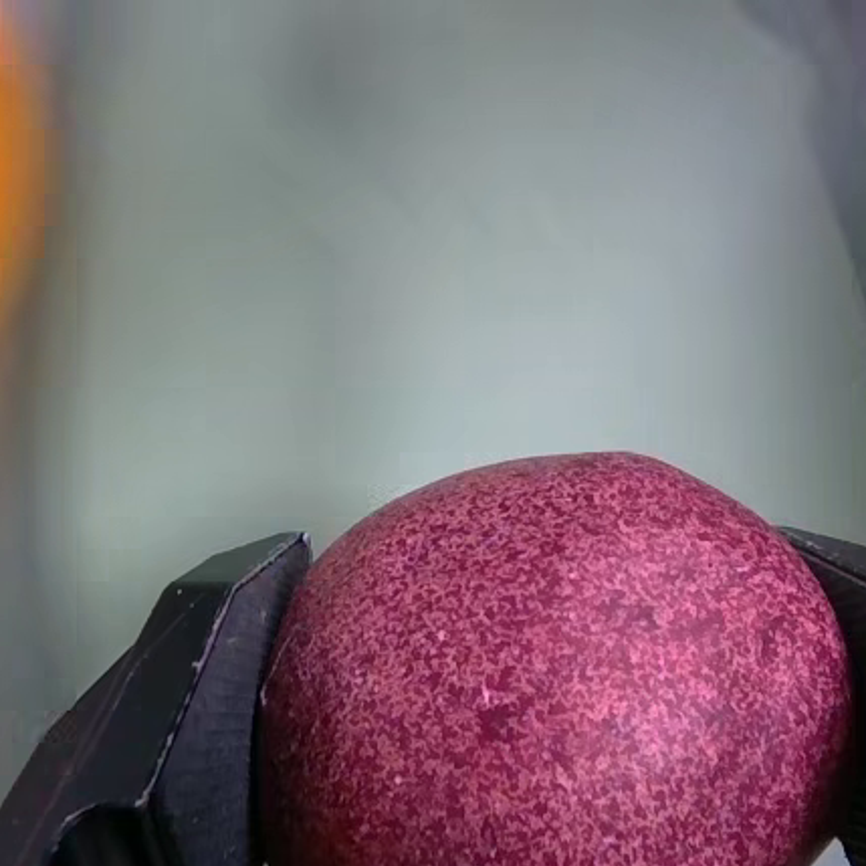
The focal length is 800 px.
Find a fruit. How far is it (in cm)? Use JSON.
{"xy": [556, 707], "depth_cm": 6.3}
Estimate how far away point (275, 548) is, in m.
0.09
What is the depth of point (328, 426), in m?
0.13
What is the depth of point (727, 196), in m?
0.16
